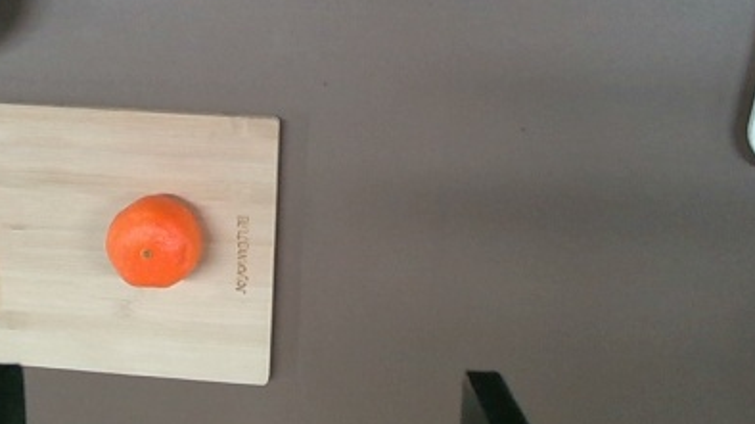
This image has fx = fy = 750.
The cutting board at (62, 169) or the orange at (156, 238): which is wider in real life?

The cutting board

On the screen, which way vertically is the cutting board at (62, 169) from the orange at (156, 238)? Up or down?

Up

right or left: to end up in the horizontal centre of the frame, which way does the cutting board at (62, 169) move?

Right

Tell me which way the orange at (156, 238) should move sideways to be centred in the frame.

Right

